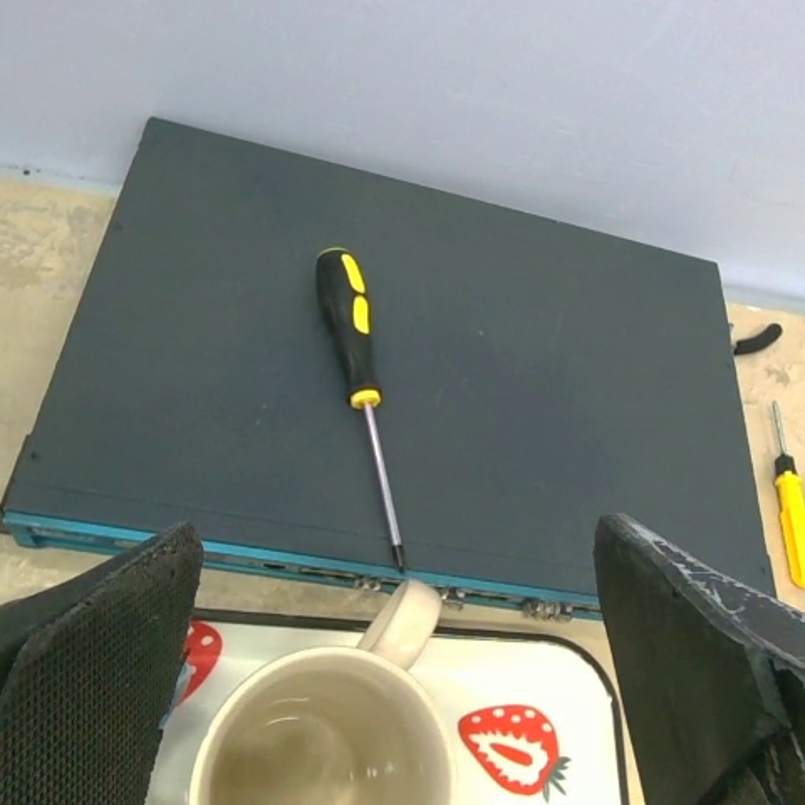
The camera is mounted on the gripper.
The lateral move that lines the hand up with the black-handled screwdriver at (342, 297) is 5.0 cm left.
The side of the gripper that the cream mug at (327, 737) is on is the left.
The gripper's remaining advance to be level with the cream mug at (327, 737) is 4.1 cm.
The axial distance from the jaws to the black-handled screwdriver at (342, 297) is 25.7 cm.
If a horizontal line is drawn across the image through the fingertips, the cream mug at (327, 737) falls below it.
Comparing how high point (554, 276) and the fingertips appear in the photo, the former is higher.
